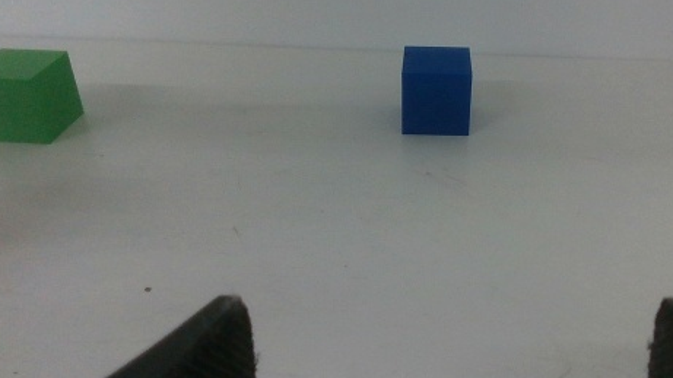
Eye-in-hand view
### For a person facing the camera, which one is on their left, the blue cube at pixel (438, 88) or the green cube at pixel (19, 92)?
The blue cube

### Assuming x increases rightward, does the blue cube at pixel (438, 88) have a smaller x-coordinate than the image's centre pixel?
No

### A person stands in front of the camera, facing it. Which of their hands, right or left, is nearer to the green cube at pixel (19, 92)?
Right

